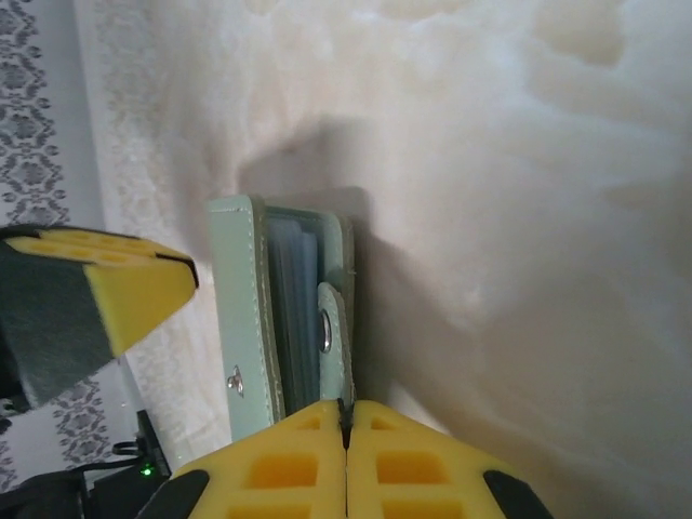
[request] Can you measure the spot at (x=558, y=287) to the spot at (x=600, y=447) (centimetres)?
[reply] 2.6 cm
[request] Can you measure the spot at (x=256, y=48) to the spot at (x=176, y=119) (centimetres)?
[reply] 10.2 cm
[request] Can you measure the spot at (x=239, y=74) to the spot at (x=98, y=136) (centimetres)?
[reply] 39.2 cm
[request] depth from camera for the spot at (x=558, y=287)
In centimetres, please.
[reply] 6.7 cm
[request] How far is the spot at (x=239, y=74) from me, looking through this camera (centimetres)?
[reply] 14.9 cm
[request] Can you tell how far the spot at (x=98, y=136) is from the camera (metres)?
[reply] 0.457 m
